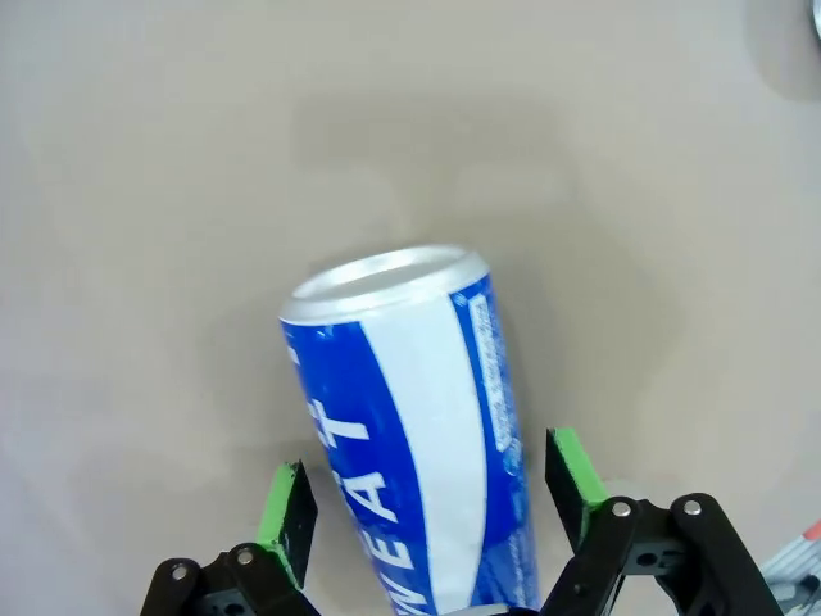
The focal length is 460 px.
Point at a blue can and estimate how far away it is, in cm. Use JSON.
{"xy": [394, 333], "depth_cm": 9.2}
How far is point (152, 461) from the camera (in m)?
0.160
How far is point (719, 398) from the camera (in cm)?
16.7
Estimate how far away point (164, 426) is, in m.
0.156
